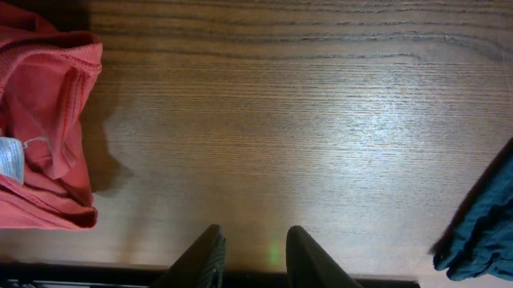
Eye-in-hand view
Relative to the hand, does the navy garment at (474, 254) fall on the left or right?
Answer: right
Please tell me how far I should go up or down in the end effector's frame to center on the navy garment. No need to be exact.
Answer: 13 centimeters down
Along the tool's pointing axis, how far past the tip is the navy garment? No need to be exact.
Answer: about 12 centimeters
